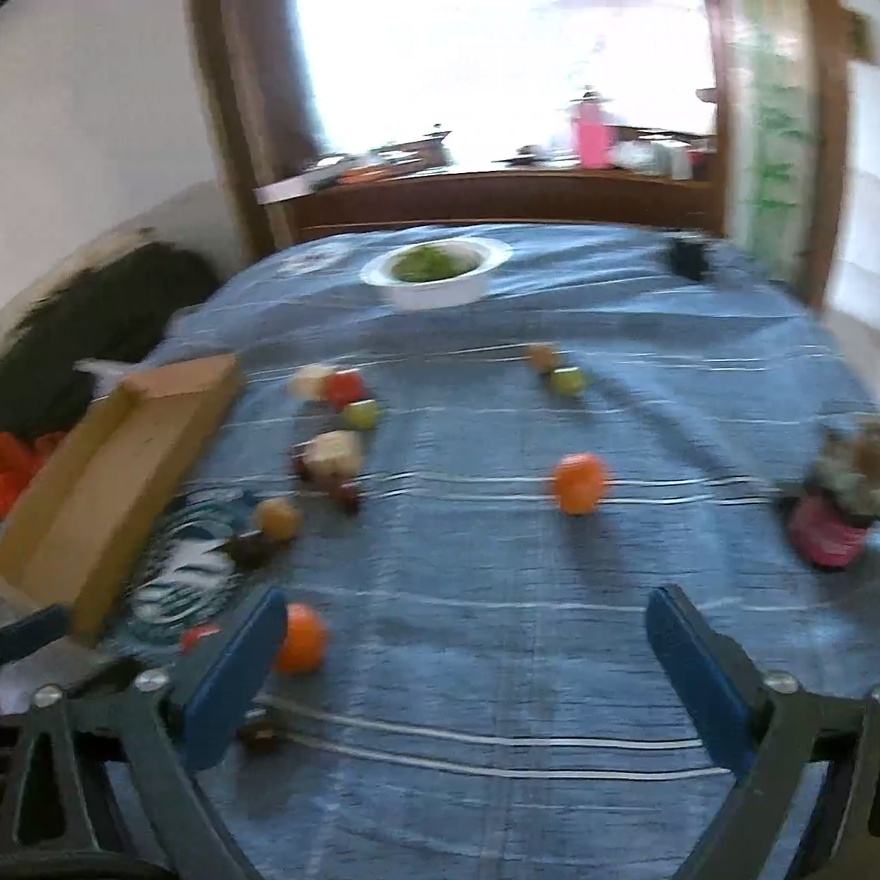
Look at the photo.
1. Pushing the round orange fruit at <582, 475> over toward the green fruit at <361, 414>: left or right, camera view?
A. right
B. left
B
2. In image pixel coordinates, with x growing rightward, does the round orange fruit at <582, 475> have a larger x value than the green fruit at <361, 414>?
A. no
B. yes
B
